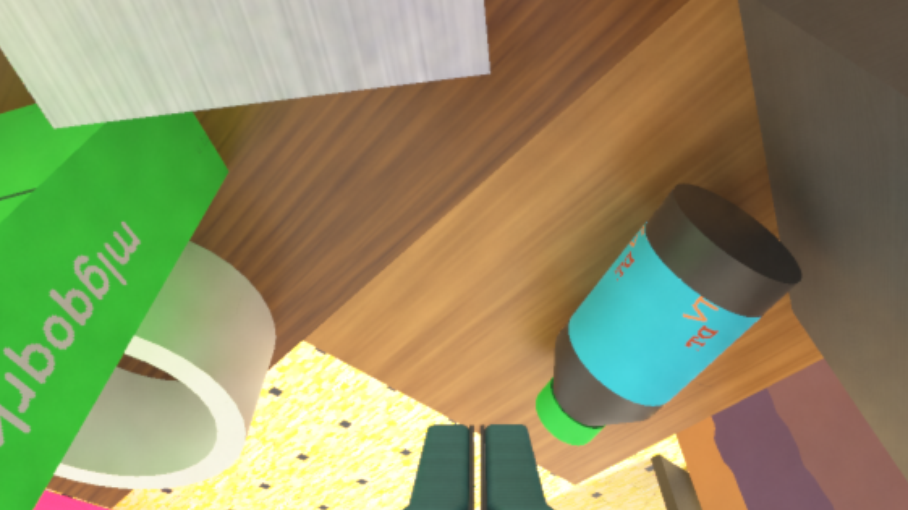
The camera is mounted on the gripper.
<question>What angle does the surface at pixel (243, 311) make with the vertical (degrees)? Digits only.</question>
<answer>0</answer>
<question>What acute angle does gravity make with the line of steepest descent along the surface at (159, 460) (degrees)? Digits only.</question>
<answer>0</answer>
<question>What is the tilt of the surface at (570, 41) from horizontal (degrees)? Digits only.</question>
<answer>0</answer>
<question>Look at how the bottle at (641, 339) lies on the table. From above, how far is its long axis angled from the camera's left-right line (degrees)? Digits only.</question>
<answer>66</answer>
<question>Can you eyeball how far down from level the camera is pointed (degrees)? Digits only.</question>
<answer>53</answer>
